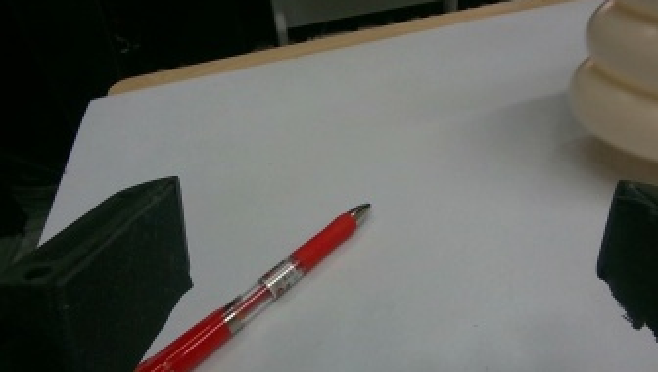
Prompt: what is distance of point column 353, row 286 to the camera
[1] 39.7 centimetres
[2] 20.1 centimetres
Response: 2

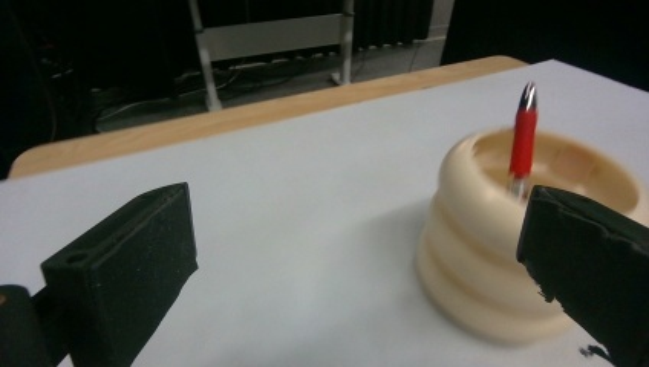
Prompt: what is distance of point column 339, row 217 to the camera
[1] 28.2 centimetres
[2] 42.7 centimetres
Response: 1

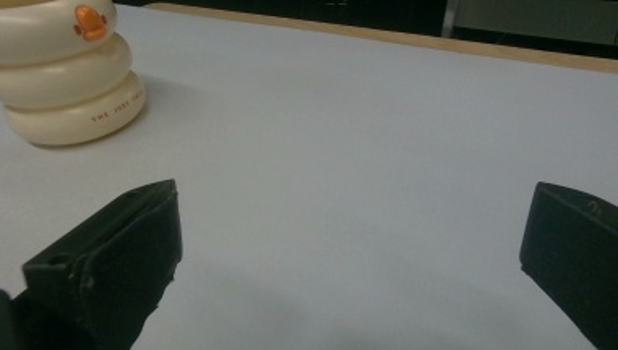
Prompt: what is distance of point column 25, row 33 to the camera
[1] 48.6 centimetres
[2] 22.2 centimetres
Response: 2

